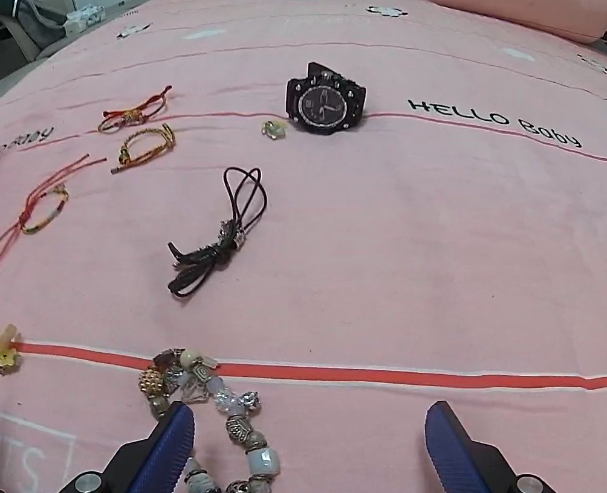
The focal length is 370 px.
line length pixel (x=416, y=66) to pixel (x=499, y=346) (m)	0.395
line length pixel (x=522, y=248) to pixel (x=89, y=405) (m)	0.249
line length pixel (x=9, y=401) to pixel (x=196, y=472) (m)	0.118
distance from camera to pixel (x=499, y=346) (m)	0.151
more distant of pixel (x=522, y=248) / pixel (x=255, y=171)	pixel (x=255, y=171)
range to pixel (x=9, y=401) (m)	0.137
